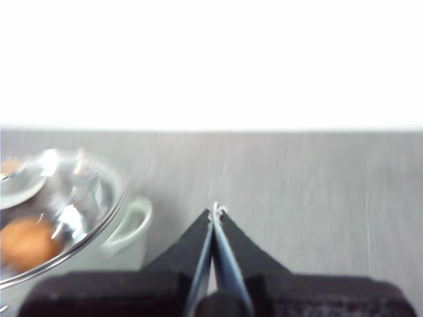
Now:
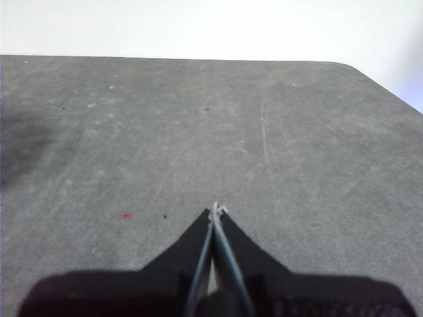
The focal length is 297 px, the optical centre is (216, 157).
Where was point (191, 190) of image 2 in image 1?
hidden
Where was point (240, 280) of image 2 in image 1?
on the gripper
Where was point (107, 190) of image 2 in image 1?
hidden
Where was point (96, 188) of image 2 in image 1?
hidden
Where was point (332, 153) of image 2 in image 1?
out of view
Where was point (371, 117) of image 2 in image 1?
out of view
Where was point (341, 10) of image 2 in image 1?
out of view
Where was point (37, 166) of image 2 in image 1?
hidden
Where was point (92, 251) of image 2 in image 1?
out of view
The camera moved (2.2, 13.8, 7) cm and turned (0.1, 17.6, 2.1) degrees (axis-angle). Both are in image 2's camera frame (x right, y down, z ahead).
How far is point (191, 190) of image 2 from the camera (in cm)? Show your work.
In image 1: hidden, so can't triangulate
Depth by eye ≈ 32.4 cm
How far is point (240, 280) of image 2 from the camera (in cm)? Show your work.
In image 1: it moves with the camera, so can't triangulate
Depth by eye ≈ 7.7 cm
